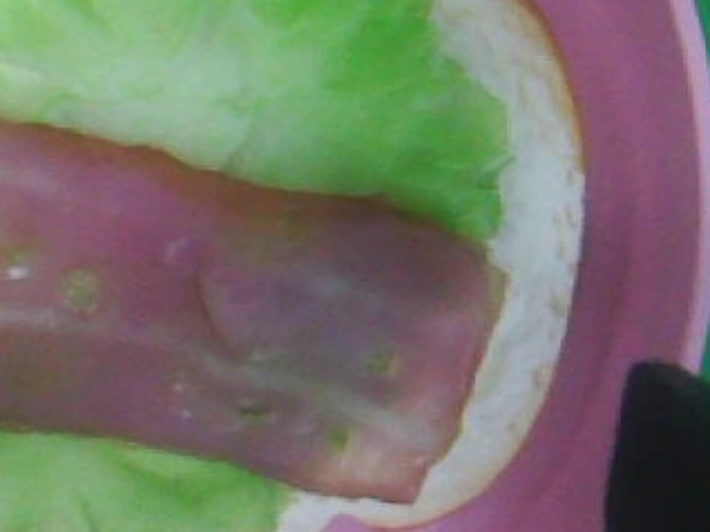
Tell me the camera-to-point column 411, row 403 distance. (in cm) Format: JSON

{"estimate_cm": 16.8}

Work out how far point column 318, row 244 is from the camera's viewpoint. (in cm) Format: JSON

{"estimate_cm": 16.0}

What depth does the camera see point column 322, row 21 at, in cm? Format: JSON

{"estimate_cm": 15.9}

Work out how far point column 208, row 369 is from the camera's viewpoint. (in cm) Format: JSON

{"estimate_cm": 16.0}

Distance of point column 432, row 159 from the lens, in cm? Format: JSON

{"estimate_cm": 16.8}

